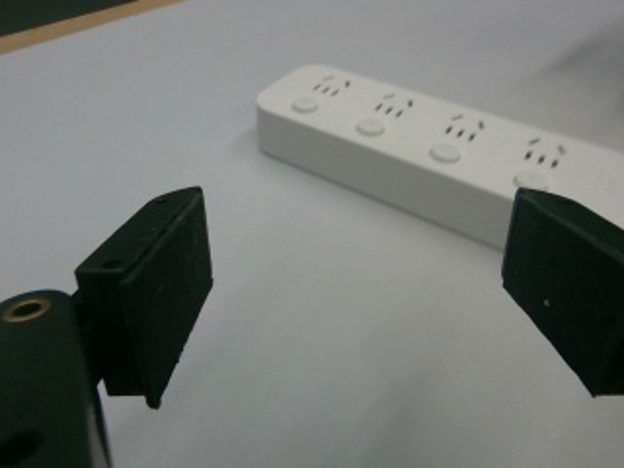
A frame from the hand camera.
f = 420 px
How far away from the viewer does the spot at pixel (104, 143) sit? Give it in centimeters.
26.6 cm
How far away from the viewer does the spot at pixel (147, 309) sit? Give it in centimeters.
7.7 cm
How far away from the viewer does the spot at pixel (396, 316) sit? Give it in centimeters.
17.4 cm
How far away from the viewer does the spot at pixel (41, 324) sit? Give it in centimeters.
6.8 cm
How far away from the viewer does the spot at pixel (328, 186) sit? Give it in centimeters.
23.7 cm
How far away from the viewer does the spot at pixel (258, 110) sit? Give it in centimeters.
24.0 cm
